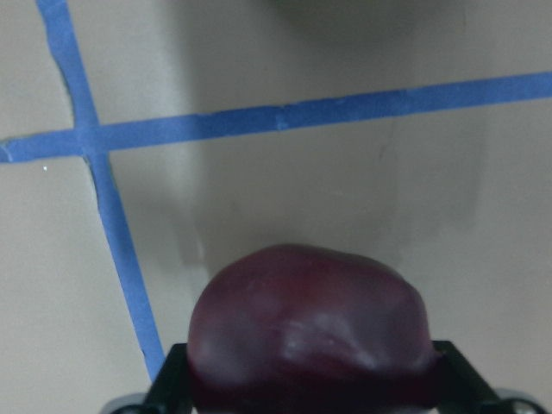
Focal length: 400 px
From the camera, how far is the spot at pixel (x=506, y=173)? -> 16.8 cm
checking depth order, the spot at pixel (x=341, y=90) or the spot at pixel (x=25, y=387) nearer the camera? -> The spot at pixel (x=341, y=90)
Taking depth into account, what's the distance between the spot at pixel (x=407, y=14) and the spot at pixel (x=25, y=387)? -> 23.2 cm
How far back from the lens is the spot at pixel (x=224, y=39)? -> 13.9 cm
